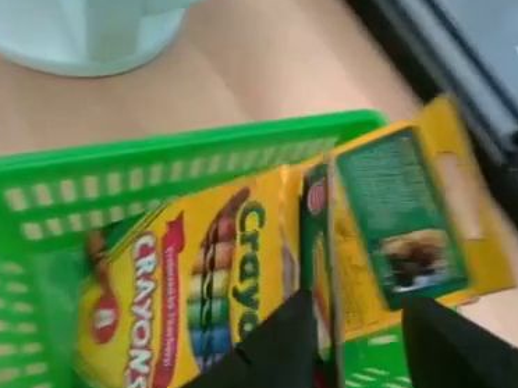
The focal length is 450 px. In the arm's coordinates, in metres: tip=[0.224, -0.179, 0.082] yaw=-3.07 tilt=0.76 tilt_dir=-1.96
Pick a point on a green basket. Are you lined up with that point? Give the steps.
Green basket: at (11, 207)
Going straight down, the gripper lands at: (345, 316)
Offset right in the picture: about -0.090 m
Offset up in the picture: about 0.034 m
Picture right, in the arm's axes = (cos(yaw), sin(yaw)) = (cos(-3.07), sin(-3.07)) = (-0.997, -0.072)
Picture up, in the arm's axes = (-sin(yaw), cos(yaw)) = (0.072, -0.997)
Move = offset right * picture right + offset up * picture up = -0.090 * (-0.997, -0.072) + 0.034 * (0.072, -0.997) = (0.092, -0.027) m
Target = tip + move = (0.224, -0.179) + (0.092, -0.027) = (0.316, -0.206) m
Distance to move = sqrt(0.092^2 + (-0.027)^2) = 0.096 m
Lined up (within 0.02 m)? 0.096 >= 0.02, so no
